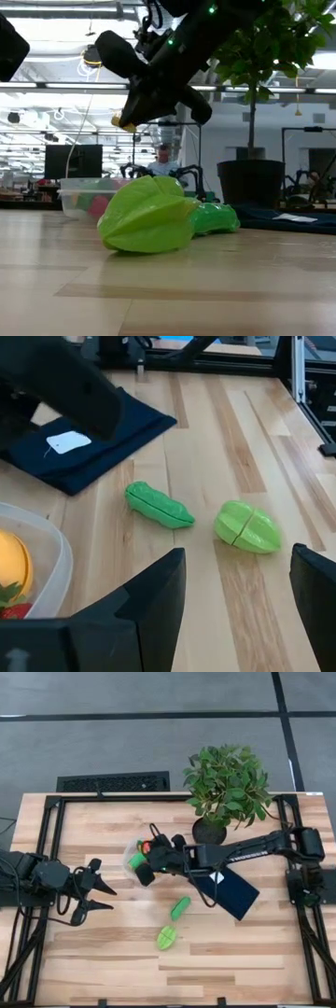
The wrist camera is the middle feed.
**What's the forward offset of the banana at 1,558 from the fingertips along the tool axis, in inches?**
The banana at 1,558 is 5.0 inches ahead.

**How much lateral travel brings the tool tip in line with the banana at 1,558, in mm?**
Approximately 187 millimeters left.

